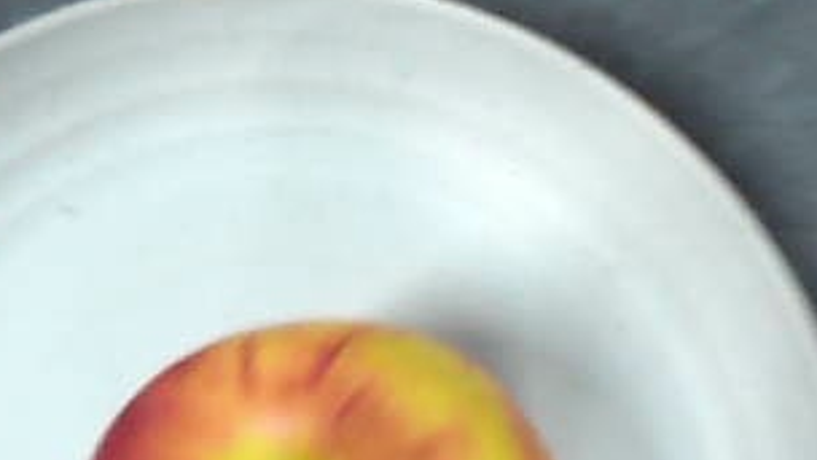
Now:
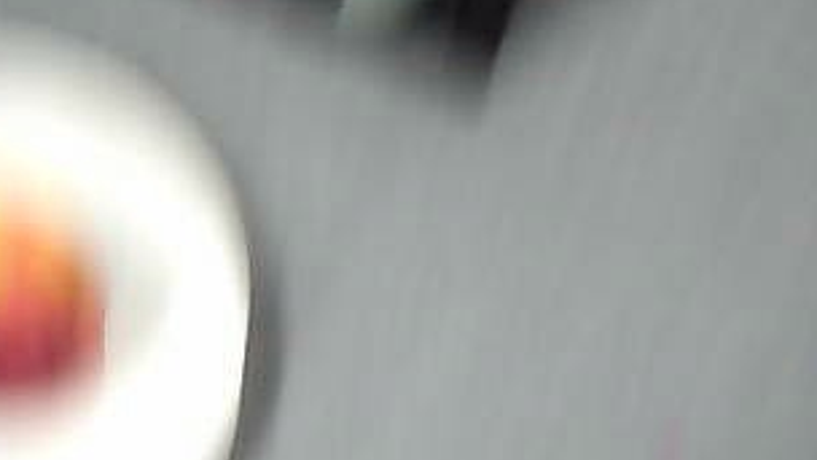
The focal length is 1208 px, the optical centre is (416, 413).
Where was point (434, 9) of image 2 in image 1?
out of view
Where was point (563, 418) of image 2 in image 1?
out of view
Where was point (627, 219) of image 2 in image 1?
out of view
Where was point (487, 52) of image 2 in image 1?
out of view
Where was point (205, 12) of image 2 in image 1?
out of view
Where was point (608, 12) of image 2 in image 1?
out of view
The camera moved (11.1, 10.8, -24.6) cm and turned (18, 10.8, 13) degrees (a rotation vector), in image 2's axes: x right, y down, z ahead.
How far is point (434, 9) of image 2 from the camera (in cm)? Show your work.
Same point in image 1: out of view, so can't triangulate
Depth by eye: about 47.5 cm
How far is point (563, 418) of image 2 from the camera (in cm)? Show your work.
Same point in image 1: out of view, so can't triangulate
Depth by eye: about 45.2 cm
